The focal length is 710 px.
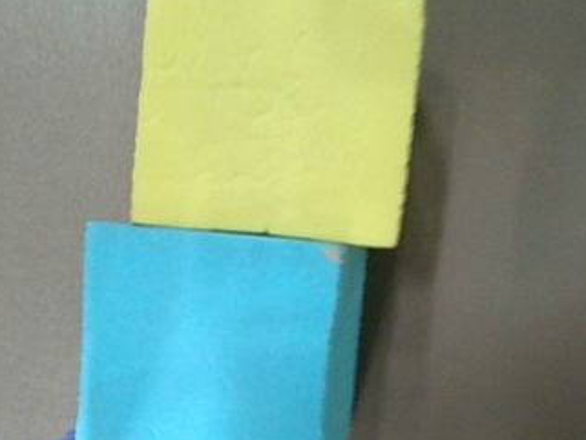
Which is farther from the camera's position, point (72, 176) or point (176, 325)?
point (72, 176)

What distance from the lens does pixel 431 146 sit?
0.225 metres

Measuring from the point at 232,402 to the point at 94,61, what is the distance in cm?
12.2

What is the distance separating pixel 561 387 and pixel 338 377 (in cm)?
8.7

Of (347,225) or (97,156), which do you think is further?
(97,156)

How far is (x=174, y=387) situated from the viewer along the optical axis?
167mm

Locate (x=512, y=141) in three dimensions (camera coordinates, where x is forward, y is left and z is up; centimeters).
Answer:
(22.4, -6.8, 2.4)

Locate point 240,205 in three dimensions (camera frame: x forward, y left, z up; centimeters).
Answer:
(16.9, 1.3, 0.3)

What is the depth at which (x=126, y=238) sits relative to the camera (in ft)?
0.558

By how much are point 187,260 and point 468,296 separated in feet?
0.331

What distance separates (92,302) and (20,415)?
84mm

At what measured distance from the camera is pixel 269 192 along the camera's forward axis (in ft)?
0.554

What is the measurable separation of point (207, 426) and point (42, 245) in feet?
0.316

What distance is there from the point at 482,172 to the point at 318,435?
0.345ft

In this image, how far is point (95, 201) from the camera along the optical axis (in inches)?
8.95

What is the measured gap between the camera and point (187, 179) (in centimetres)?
17.0

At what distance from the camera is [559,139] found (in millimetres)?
224

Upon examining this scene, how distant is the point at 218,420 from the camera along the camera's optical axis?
165mm

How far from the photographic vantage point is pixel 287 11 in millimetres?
169

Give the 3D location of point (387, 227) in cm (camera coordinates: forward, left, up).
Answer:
(16.8, -2.2, -0.2)

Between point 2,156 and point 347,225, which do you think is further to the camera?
point 2,156
